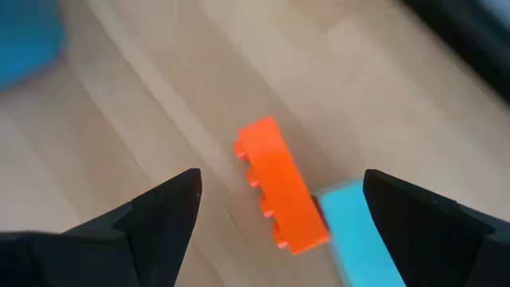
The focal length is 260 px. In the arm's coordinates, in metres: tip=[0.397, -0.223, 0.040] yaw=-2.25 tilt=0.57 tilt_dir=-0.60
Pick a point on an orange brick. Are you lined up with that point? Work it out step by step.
Orange brick: pixel (278, 195)
Spot straight below the gripper: (278, 186)
Error right in the image ~ 0.000 m
Error up in the image ~ -0.004 m
Image right, in the arm's axes = (cos(yaw), sin(yaw)) = (cos(-2.25), sin(-2.25)) = (-0.628, -0.778)
Image up, in the arm's axes = (-sin(yaw), cos(yaw)) = (0.778, -0.628)
Move = error right * image right + error up * image up = 0.000 * (-0.628, -0.778) + (-0.004) * (0.778, -0.628) = (-0.003, 0.003) m
Goal = tip + move = (0.397, -0.223) + (-0.003, 0.003) = (0.394, -0.220) m
Length of the move = sqrt((-0.003)**2 + 0.003**2) = 0.004 m
Lined up (within 0.02 m)? 0.004 < 0.02, so yes
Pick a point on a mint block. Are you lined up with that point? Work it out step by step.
Mint block: pixel (355, 231)
Spot straight below the gripper: (278, 186)
Error right in the image ~ 0.035 m
Error up in the image ~ -0.021 m
Image right, in the arm's axes = (cos(yaw), sin(yaw)) = (cos(-2.25), sin(-2.25)) = (-0.628, -0.778)
Image up, in the arm's axes = (-sin(yaw), cos(yaw)) = (0.778, -0.628)
Move = error right * image right + error up * image up = 0.035 * (-0.628, -0.778) + (-0.021) * (0.778, -0.628) = (-0.038, -0.014) m
Goal = tip + move = (0.397, -0.223) + (-0.038, -0.014) = (0.359, -0.237) m
Length of the move = sqrt((-0.038)**2 + (-0.014)**2) = 0.040 m
Lined up (within 0.02 m)? 0.040 >= 0.02, so no
